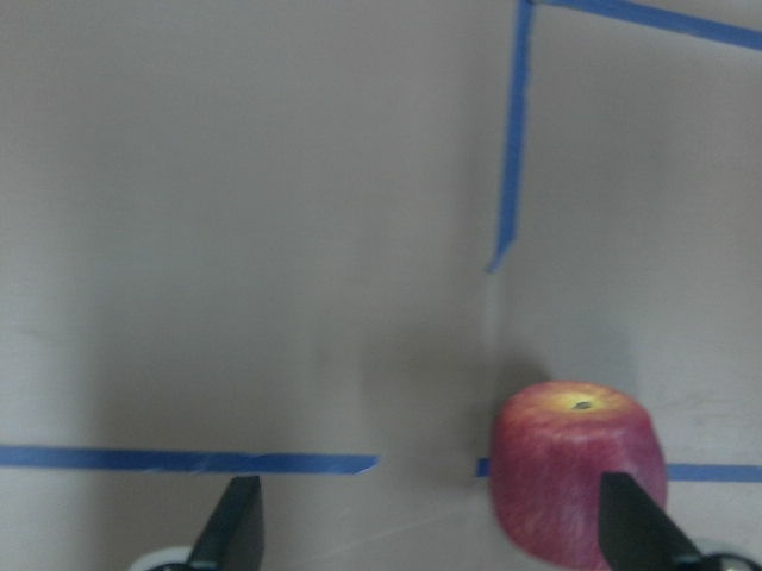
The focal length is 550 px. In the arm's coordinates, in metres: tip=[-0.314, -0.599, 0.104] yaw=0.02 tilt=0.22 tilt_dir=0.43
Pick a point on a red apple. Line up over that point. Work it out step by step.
Red apple: pixel (564, 433)
Going straight down, the gripper lands at: (366, 401)
Error right in the image ≈ 0.070 m
Error up in the image ≈ -0.004 m
Image right, in the arm's axes = (cos(yaw), sin(yaw)) = (cos(0.02), sin(0.02)) = (1.000, 0.020)
Image up, in the arm's axes = (-sin(yaw), cos(yaw)) = (-0.020, 1.000)
Move = error right × image right + error up × image up = 0.070 × (1.000, 0.020) + (-0.004) × (-0.020, 1.000) = (0.070, -0.003) m
Goal = tip + move = (-0.314, -0.599) + (0.070, -0.003) = (-0.244, -0.602) m
Length of the move = √(0.070² + (-0.003)²) = 0.070 m
Already lined up (within 0.02 m)? 0.070 ≥ 0.02, so no
